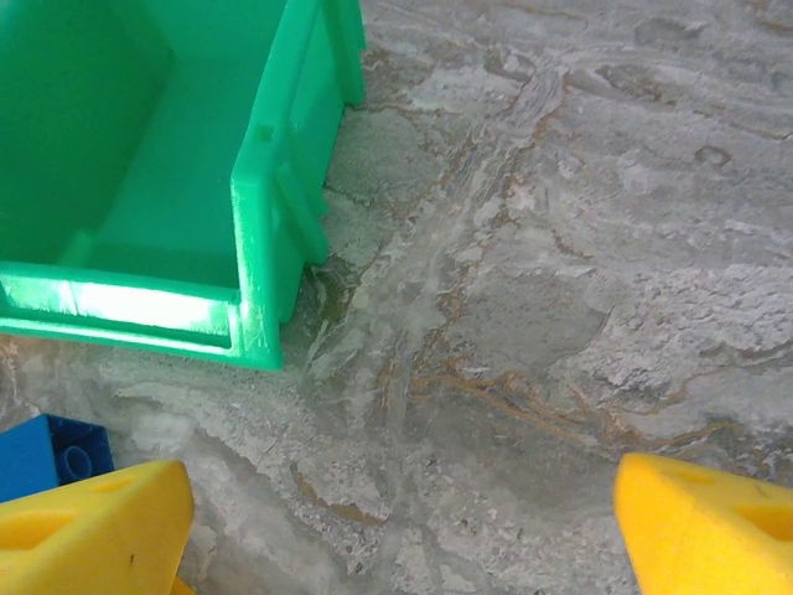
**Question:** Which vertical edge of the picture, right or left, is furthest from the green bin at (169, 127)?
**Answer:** right

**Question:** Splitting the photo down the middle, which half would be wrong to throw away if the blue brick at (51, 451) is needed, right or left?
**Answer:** left

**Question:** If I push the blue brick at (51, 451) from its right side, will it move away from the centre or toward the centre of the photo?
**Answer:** away from the centre

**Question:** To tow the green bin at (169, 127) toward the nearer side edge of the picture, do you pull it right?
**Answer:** no

